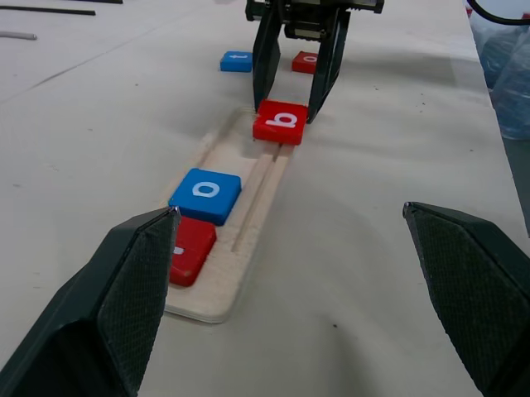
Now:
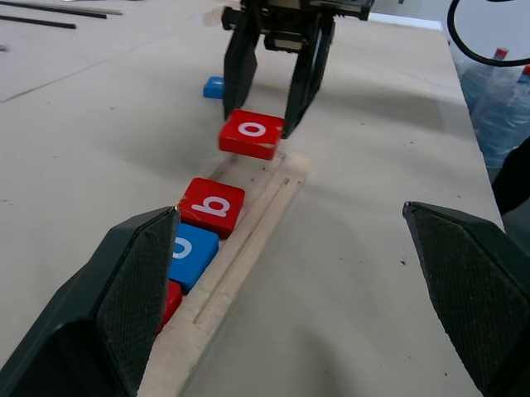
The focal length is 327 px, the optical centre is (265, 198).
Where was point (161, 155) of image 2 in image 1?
[185, 122]
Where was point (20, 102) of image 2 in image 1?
[52, 82]
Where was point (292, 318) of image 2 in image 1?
[311, 253]
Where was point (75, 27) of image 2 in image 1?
[95, 13]
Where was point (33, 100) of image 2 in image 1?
[64, 80]
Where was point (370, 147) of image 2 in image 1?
[384, 108]
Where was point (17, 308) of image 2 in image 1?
[71, 248]
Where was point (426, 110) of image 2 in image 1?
[440, 72]
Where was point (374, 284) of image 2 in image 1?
[387, 224]
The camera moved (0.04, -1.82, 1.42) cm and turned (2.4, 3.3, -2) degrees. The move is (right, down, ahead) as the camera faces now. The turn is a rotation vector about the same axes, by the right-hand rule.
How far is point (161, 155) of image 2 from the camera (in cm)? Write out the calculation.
Match in image 1: (185, 122)
Lens distortion: small
With the camera's turn undone = (185, 122) rotated by (-2.4, -3.3, 2) degrees = (168, 132)
Shift in y = 132 - 155 = -23 px
Pixels from centre = 132 - 198 = -66 px
Depth = (focal length · move down - pixels from centre · move ahead) / shift = (327 · (-1.82) - (-66) · 1.42) / (-23) = (-595.14 - (-93.72)) / (-23) = -501.42 / (-23) = 21.8 cm
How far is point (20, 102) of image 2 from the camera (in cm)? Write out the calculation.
Match in image 1: (52, 82)
Lens distortion: too large to triangulate
Depth by eye ≈ 26.0 cm
